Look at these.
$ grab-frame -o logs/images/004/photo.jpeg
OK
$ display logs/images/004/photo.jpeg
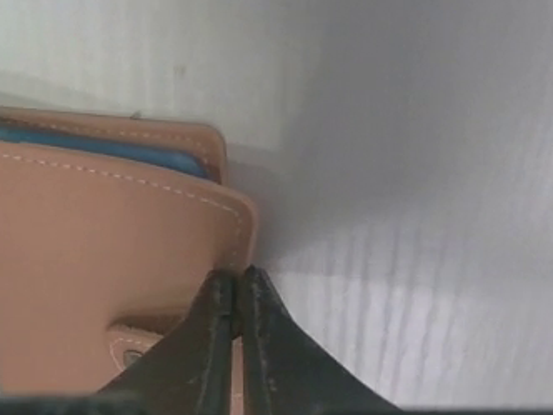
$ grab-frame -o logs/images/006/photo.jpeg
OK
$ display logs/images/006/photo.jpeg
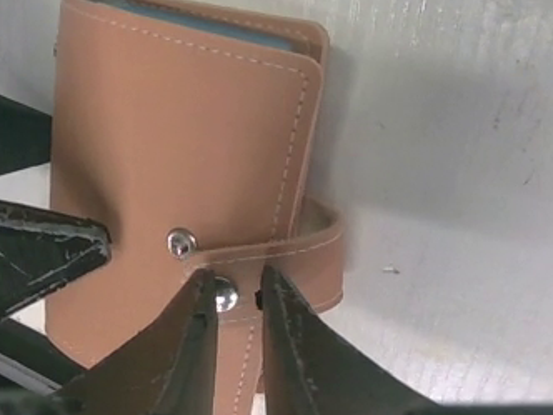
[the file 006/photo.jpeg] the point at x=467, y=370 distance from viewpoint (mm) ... 158
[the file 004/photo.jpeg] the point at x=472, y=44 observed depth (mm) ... 128
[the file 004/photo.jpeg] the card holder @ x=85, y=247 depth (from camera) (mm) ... 161
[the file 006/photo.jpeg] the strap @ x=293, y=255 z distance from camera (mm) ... 153
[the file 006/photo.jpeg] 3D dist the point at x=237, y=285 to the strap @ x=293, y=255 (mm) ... 17
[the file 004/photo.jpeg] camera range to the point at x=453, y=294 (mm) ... 155
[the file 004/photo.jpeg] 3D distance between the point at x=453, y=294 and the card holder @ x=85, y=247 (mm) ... 91
